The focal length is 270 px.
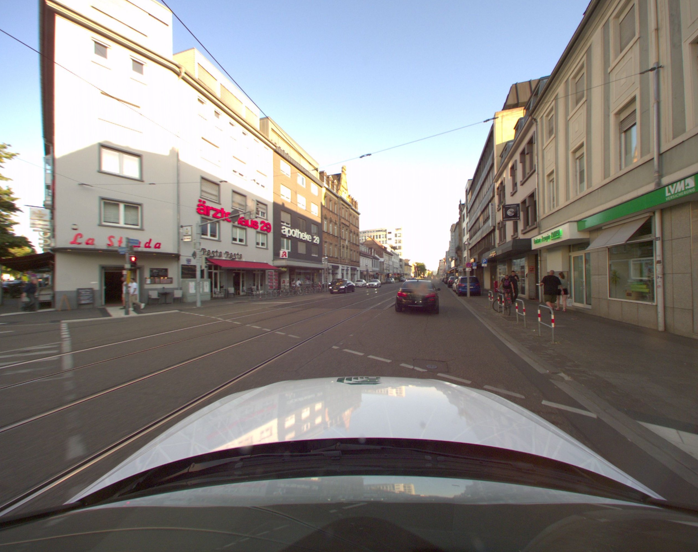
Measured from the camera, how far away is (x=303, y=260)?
35867 mm

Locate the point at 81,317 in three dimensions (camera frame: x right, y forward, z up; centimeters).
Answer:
(-1226, 1250, -186)

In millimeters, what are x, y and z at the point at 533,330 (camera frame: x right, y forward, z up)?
(5421, 7701, -1569)

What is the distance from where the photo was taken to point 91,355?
563cm

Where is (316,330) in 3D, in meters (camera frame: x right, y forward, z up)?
(-0.96, 7.80, -1.58)

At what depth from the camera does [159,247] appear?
16556mm

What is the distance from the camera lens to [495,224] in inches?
1060

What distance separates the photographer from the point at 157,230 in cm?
1788

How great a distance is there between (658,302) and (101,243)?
80.7ft

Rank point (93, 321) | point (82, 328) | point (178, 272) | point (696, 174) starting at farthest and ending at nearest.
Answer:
point (178, 272) → point (93, 321) → point (82, 328) → point (696, 174)

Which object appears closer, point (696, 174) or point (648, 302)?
point (696, 174)

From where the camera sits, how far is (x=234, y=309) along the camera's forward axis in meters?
14.6

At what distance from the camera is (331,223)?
46376mm

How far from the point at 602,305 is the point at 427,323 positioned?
6.78 metres

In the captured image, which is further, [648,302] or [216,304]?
[216,304]

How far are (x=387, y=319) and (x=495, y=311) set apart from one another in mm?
5825

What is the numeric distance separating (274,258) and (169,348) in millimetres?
24218

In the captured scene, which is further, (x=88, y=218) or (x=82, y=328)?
(x=88, y=218)

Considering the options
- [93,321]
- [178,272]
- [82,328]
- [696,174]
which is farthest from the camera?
[178,272]

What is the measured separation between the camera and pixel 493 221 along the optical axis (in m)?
27.0

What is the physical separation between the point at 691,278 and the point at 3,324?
2228cm

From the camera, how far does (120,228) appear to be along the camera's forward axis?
649 inches

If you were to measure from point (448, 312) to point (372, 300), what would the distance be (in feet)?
22.6
